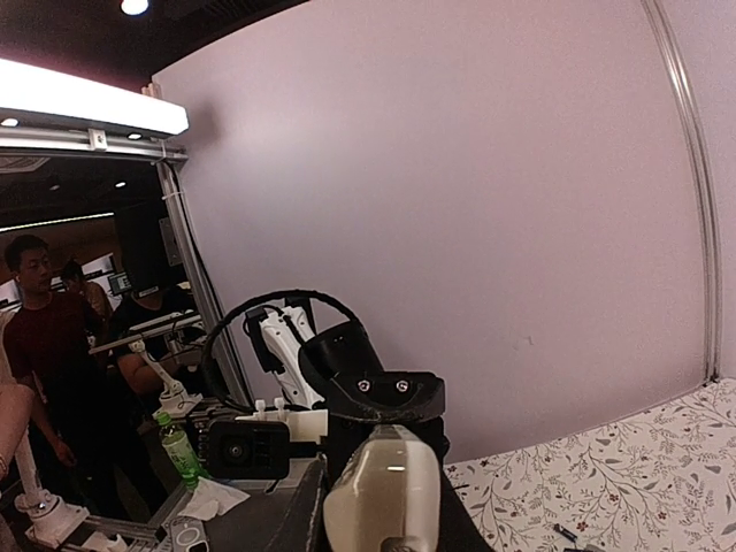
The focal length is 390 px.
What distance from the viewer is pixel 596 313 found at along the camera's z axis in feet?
2.185

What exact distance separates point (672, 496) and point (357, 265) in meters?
0.670

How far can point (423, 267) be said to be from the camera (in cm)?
69.1

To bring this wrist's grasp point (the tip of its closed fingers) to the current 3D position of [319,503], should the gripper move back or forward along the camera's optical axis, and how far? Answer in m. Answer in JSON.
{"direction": "back", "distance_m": 0.021}

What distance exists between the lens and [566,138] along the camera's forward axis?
2.005 ft

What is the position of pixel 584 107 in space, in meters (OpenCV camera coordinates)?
(0.390, -0.301, 0.594)

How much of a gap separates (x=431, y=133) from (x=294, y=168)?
25.0cm

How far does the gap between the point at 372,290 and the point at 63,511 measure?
985 mm

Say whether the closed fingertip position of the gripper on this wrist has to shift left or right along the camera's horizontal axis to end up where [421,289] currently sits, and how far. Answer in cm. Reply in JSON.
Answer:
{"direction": "right", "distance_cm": 9.2}

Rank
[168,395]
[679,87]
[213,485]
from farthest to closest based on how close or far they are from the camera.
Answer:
[168,395]
[213,485]
[679,87]

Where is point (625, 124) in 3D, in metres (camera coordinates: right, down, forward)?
(0.476, -0.277, 0.588)

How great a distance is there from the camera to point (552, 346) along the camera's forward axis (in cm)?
68.9

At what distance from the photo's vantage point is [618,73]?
56.8 centimetres

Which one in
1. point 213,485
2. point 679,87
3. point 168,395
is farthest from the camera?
point 168,395

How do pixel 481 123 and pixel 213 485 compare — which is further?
pixel 213 485

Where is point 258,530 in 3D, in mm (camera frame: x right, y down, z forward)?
(-213, 492, 620)

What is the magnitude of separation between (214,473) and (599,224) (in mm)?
706

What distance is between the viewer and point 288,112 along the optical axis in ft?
2.167

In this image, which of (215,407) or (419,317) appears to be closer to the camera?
(419,317)

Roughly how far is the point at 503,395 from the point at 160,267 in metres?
0.794

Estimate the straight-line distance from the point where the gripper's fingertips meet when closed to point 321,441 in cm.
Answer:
15.6

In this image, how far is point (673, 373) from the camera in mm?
664

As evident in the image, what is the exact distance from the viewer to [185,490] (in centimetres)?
77.0

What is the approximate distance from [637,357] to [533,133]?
499 mm

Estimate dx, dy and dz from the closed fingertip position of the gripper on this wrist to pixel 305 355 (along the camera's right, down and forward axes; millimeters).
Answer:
(-55, 16, 224)

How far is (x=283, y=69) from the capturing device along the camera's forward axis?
25.37 inches
